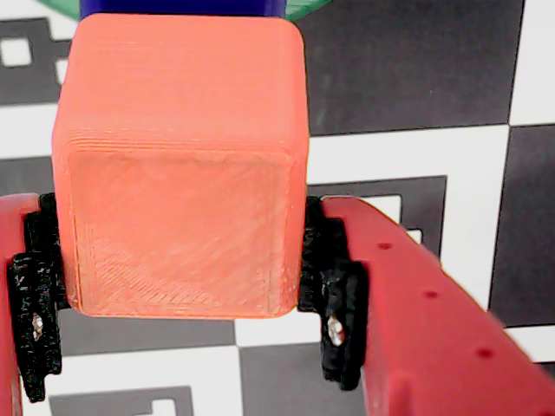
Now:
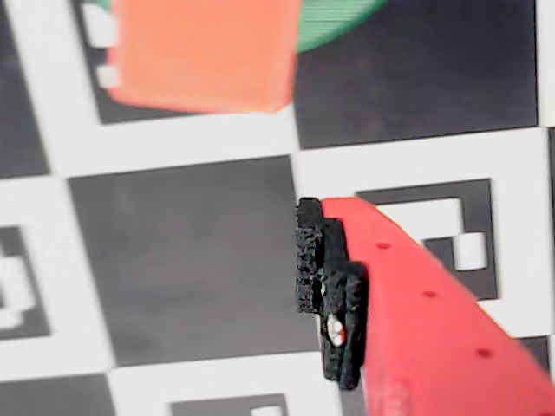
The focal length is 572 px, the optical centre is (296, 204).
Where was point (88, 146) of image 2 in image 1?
out of view
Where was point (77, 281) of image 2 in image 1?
out of view
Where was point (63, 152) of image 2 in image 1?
out of view
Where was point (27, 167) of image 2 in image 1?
out of view
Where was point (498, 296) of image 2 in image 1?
hidden
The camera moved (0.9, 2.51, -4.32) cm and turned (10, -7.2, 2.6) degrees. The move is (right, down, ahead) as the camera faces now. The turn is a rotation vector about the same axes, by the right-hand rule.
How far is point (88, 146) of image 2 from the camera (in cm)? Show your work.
Match in image 1: out of view, so can't triangulate
Depth by eye ≈ 18.2 cm
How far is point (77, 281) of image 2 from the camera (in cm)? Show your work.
Match in image 1: out of view, so can't triangulate
Depth by eye ≈ 20.1 cm
